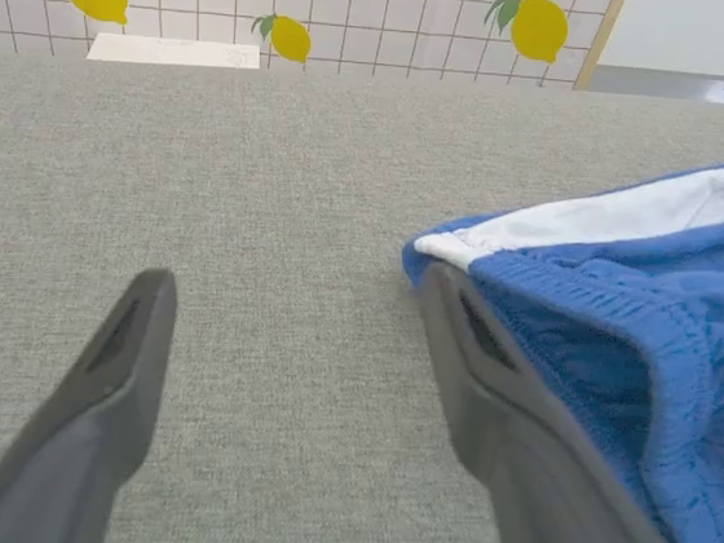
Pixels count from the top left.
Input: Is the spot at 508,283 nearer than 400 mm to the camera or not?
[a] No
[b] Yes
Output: [b] Yes
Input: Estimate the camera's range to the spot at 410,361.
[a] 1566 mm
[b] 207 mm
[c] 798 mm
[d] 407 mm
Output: [b] 207 mm
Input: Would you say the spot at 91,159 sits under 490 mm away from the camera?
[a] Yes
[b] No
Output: [a] Yes
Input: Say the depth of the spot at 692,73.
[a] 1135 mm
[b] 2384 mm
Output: [a] 1135 mm
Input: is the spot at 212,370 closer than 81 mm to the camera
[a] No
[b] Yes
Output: [a] No
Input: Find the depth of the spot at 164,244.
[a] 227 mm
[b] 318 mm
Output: [a] 227 mm
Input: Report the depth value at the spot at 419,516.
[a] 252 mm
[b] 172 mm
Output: [b] 172 mm
